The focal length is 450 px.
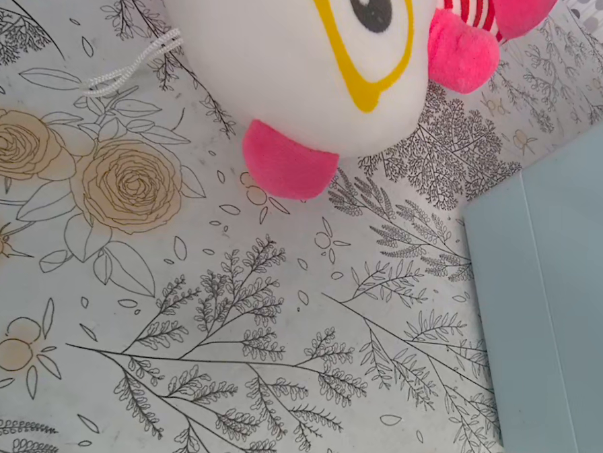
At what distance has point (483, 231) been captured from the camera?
0.774ft

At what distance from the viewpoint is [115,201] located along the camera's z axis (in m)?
0.20

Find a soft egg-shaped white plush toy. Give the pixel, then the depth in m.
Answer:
(320, 24), 0.173 m

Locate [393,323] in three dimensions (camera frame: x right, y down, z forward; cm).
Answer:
(4.8, 4.7, 22.6)

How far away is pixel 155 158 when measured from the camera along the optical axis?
21.3 centimetres

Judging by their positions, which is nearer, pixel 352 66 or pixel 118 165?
pixel 352 66

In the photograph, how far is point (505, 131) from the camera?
0.30 m

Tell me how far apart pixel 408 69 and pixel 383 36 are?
18mm

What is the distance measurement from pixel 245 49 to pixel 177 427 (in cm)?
13.5

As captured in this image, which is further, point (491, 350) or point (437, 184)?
point (437, 184)

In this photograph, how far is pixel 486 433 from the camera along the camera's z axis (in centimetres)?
22.3

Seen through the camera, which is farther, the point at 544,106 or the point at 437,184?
the point at 544,106

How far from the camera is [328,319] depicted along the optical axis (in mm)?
215

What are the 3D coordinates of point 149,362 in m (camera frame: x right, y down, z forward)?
(-0.057, 0.050, 0.186)

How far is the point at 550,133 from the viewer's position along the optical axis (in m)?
0.32

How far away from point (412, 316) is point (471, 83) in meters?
0.11

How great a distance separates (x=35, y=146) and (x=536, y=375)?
232 millimetres

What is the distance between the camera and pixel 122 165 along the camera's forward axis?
208 mm
